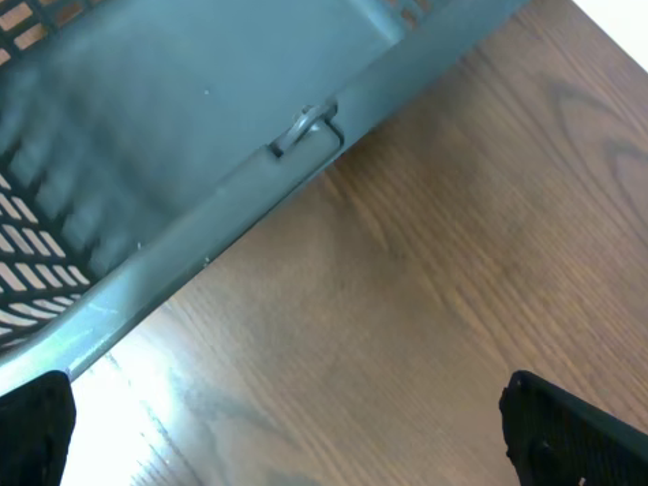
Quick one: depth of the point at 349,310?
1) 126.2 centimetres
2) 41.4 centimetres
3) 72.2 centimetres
2

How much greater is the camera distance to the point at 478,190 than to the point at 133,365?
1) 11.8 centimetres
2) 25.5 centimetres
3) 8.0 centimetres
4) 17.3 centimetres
3

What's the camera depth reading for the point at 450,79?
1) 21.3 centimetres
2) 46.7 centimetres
2

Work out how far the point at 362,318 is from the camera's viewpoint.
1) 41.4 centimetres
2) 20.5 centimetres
1

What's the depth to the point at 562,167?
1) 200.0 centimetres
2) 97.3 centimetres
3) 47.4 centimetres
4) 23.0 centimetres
3

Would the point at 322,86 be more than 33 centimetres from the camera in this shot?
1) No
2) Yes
2

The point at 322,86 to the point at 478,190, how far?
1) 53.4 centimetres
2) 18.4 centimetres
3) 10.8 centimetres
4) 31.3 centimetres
2

